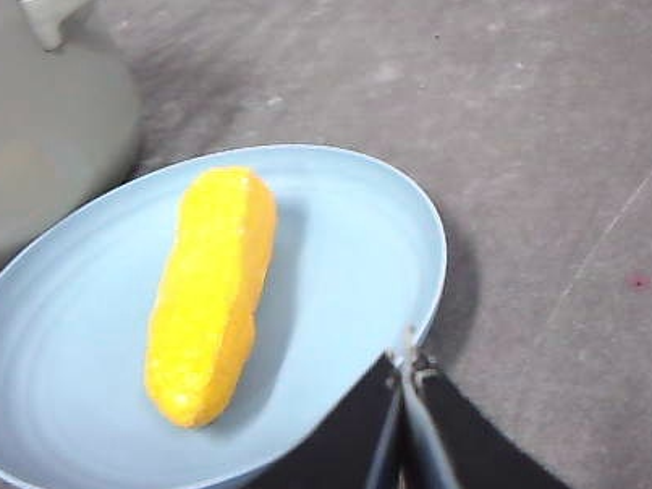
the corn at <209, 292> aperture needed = 1.6 inches
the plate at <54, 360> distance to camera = 12.0 inches
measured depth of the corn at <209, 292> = 10.8 inches
